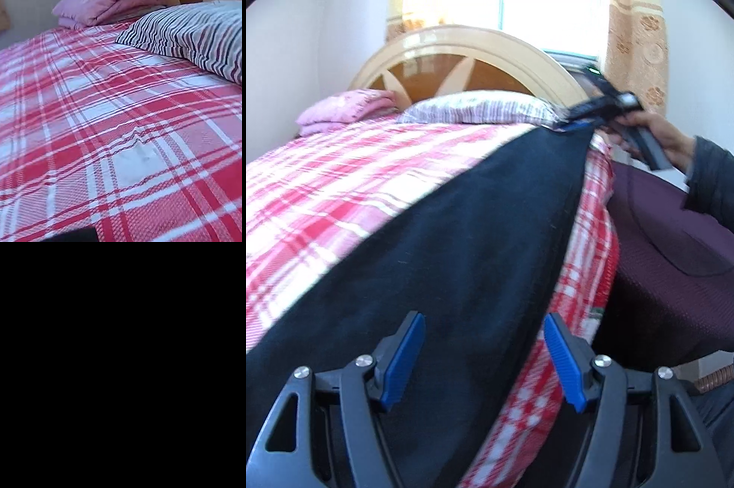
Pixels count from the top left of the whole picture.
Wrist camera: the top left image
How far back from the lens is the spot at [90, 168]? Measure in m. It's roughly 0.216m from the lens.
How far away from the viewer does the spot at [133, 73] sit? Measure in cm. 45.6cm.
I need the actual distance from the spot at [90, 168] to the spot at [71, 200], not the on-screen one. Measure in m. 0.039m or so.
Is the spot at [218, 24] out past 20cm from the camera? Yes.
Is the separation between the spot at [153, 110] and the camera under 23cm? No.
